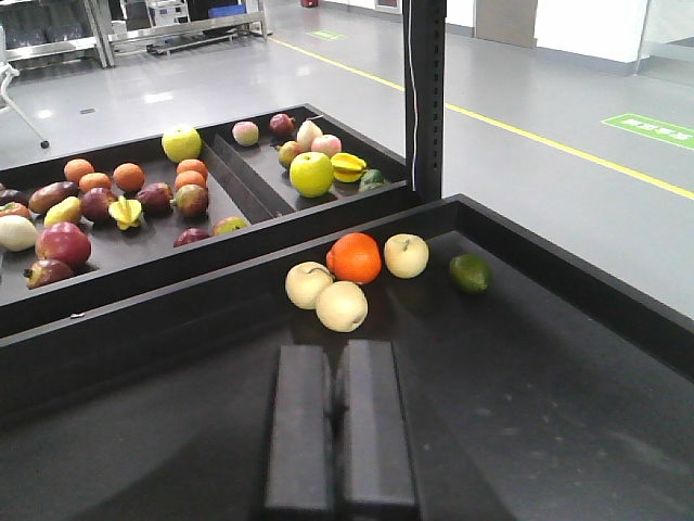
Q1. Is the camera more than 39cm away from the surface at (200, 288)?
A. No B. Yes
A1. B

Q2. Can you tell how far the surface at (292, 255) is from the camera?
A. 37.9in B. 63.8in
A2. A

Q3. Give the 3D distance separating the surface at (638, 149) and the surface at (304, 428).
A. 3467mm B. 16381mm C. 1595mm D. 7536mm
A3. A

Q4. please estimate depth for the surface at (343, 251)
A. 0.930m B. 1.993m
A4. A

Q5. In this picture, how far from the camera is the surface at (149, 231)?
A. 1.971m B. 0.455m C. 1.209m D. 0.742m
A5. C

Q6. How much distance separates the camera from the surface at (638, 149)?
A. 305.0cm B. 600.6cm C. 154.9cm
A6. A

